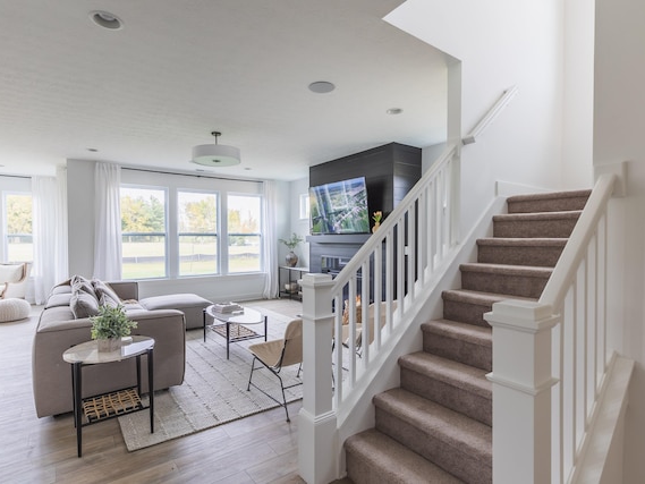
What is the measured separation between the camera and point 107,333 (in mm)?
2357

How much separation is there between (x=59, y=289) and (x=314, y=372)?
170 inches

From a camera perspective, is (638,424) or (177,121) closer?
(638,424)

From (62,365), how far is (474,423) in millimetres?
2880

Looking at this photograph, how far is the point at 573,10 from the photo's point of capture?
147 inches

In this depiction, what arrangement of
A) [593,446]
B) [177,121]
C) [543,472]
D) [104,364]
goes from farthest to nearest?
[177,121] > [104,364] > [593,446] > [543,472]

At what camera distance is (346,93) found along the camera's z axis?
319 cm

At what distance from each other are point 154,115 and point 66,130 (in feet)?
4.58

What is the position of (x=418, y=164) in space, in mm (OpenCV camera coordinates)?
(1459, -1171, 5321)

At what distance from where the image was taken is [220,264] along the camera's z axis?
24.2ft

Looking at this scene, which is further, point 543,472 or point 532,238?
point 532,238

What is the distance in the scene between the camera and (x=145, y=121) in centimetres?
385

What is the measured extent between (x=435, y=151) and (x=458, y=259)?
9.73 feet

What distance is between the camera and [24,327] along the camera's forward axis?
5.15 metres

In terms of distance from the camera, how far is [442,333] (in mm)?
2218

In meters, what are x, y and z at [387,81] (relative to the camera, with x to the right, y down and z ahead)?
(0.54, -1.36, 2.95)

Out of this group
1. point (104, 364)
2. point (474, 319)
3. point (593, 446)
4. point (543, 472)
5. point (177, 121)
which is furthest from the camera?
point (177, 121)

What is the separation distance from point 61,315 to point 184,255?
403 centimetres

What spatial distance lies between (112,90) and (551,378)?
3.63 metres

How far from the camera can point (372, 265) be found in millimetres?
5089

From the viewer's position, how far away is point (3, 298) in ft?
19.6

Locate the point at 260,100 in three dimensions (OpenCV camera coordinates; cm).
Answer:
(-60, -136, 331)
